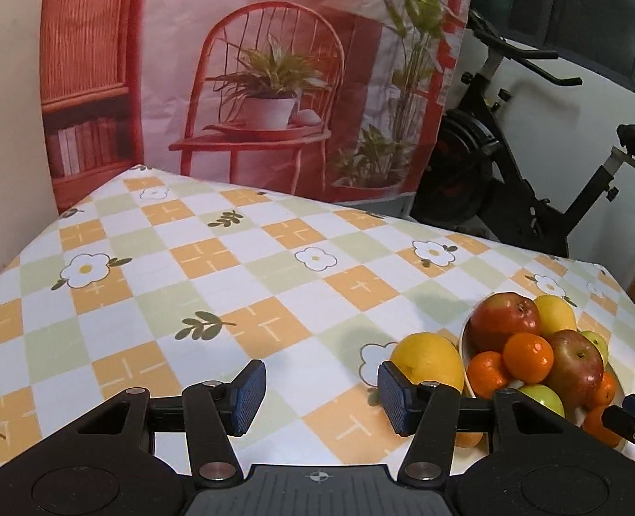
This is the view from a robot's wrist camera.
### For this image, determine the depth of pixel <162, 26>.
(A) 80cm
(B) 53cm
(B) 53cm

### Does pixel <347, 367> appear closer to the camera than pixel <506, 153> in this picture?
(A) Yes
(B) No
(A) Yes

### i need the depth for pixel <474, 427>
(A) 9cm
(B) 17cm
(A) 9cm

